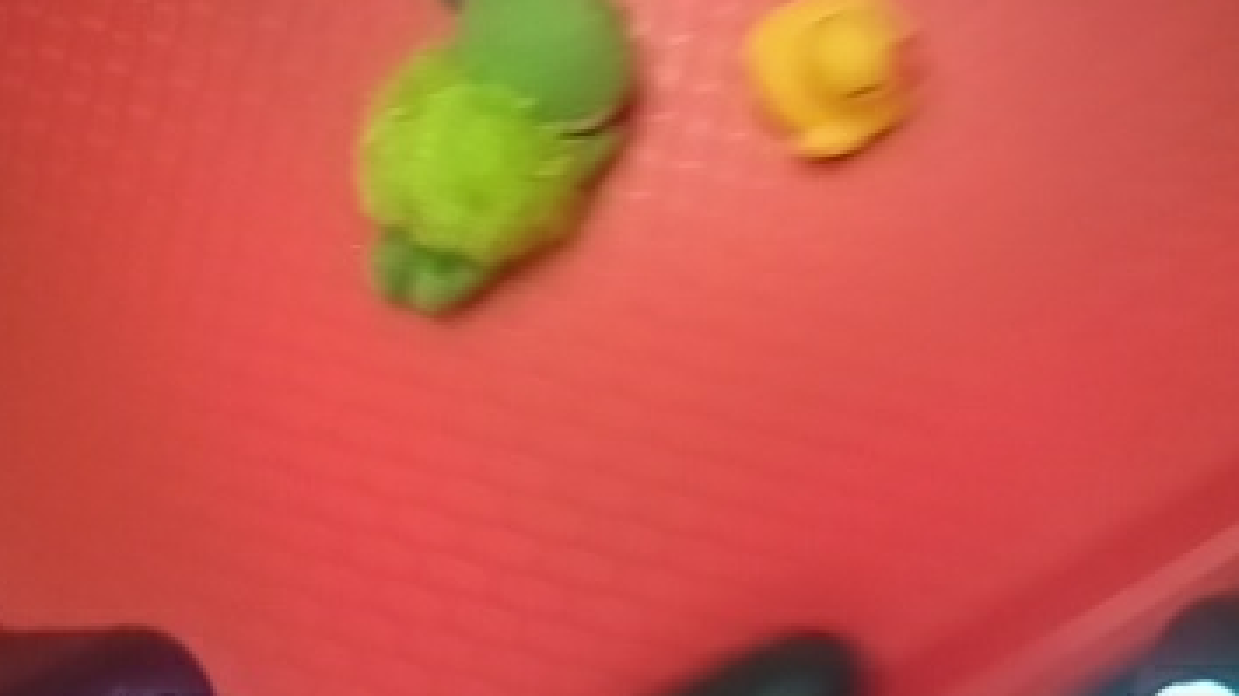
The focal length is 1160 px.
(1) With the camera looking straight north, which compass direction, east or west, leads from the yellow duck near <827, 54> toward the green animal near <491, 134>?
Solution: west
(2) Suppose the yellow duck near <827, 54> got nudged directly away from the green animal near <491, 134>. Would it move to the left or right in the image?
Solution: right
